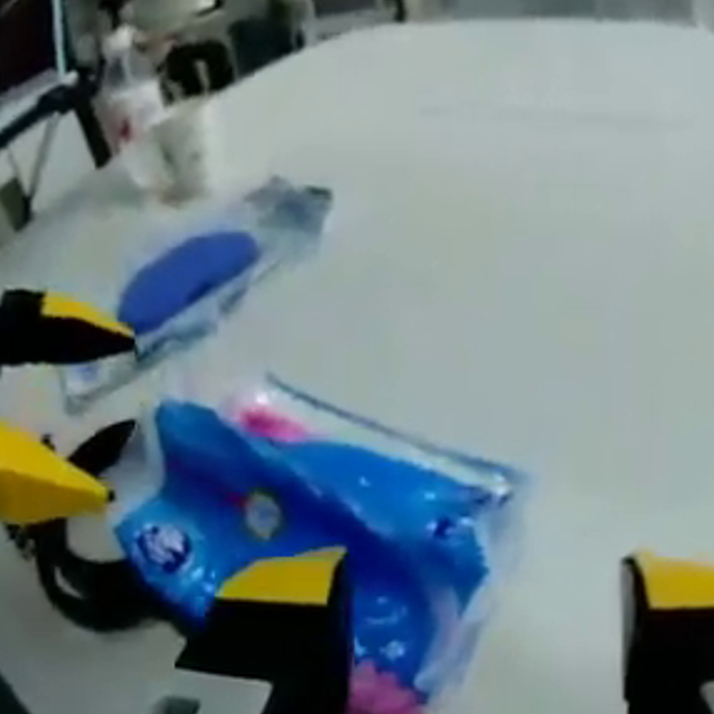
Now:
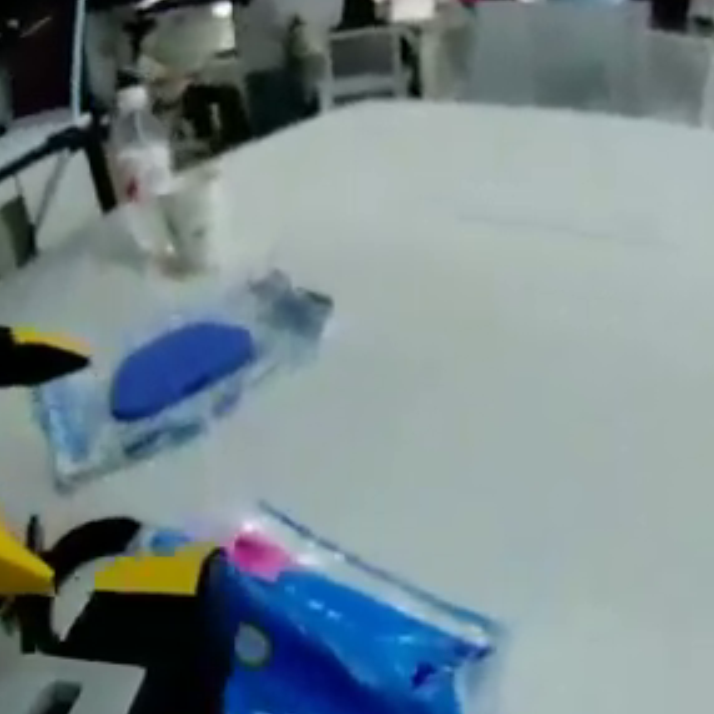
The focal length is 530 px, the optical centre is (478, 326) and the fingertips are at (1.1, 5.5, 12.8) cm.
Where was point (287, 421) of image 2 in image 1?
[293, 309]
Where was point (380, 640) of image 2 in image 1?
[399, 497]
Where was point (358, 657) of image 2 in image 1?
[376, 513]
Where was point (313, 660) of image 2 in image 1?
[329, 521]
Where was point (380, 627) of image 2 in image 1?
[398, 485]
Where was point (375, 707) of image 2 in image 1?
[392, 560]
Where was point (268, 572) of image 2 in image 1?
[280, 443]
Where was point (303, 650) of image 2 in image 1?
[318, 512]
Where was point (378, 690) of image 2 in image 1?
[393, 539]
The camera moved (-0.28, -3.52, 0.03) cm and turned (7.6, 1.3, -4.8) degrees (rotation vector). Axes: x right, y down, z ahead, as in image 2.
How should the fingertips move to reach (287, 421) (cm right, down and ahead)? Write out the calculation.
In image 1: (293, 309)
Lens distortion: too large to triangulate
Depth by eye ≈ 28.6 cm
Right of the camera ≈ -10.9 cm
Down from the camera ≈ 5.5 cm
From the fingertips = (right, down, depth) - fingertips = (-10.9, 5.5, 28.6) - (1.1, 5.5, 12.8) = (-12.0, 0.0, 15.8) cm
Between the fingers? no
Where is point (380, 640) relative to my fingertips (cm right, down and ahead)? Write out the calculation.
In image 1: (399, 497)
Lens distortion: too large to triangulate
Depth by eye ≈ 16.9 cm
Right of the camera ≈ -3.6 cm
Down from the camera ≈ 11.6 cm
From the fingertips = (right, down, depth) - fingertips = (-3.6, 11.6, 16.9) - (1.1, 5.5, 12.8) = (-4.7, 6.1, 4.1) cm
Between the fingers? no
